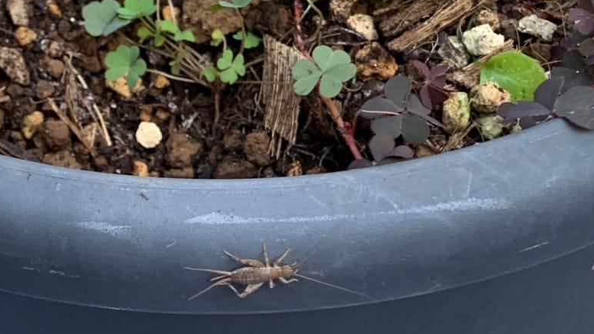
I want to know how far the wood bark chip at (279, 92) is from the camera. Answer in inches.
15.0
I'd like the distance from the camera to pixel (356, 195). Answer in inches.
12.4
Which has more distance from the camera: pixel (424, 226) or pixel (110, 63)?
pixel (110, 63)
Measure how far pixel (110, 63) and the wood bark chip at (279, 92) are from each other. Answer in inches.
1.8
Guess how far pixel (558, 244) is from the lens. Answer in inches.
12.9
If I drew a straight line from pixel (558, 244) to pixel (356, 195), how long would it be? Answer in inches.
1.9
